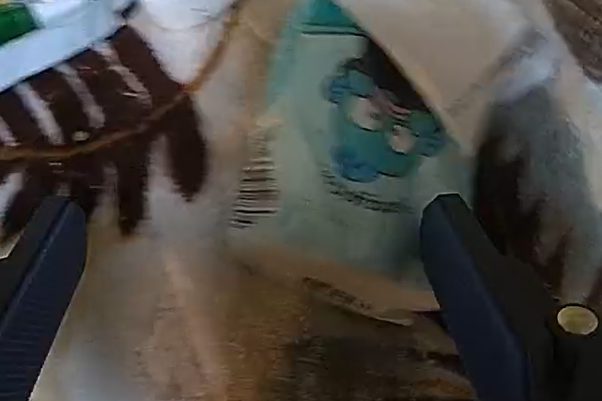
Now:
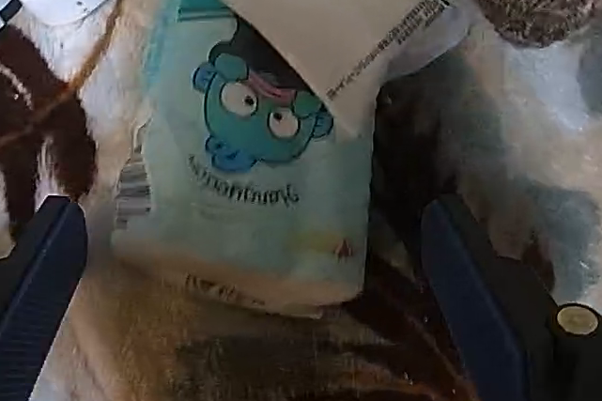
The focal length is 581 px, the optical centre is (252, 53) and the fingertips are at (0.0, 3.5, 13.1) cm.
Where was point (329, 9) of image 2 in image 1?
[444, 35]
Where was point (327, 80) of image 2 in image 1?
[445, 101]
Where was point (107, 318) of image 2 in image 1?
[219, 313]
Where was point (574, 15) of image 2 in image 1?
out of view
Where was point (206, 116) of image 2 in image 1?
[336, 126]
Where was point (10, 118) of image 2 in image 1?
[124, 116]
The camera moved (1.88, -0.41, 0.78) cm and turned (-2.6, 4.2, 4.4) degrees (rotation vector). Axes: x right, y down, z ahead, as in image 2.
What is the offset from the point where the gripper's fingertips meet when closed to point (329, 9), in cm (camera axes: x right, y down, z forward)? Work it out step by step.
In image 1: (444, 35)
Lens distortion: too large to triangulate
Depth: about 12.8 cm
Right of the camera = (x - centre x) * depth / focal length = (329 - 252) * 12.8 / 581 = 1.7 cm
Down from the camera = (y - centre y) * depth / focal length = (9 - 53) * 12.8 / 581 = -1.0 cm
From the fingertips = (right, down, depth) - fingertips = (1.7, -1.0, 12.8) - (0.0, 3.5, 13.1) = (1.7, -4.5, -0.3) cm
Between the fingers? no
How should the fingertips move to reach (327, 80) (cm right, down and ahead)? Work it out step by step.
In image 1: (445, 101)
Lens distortion: too large to triangulate
Depth: about 11.9 cm
Right of the camera = (x - centre x) * depth / focal length = (327 - 252) * 11.9 / 581 = 1.5 cm
Down from the camera = (y - centre y) * depth / focal length = (80 - 53) * 11.9 / 581 = 0.6 cm
From the fingertips = (right, down, depth) - fingertips = (1.5, 0.6, 11.9) - (0.0, 3.5, 13.1) = (1.5, -2.9, -1.2) cm
Between the fingers? no
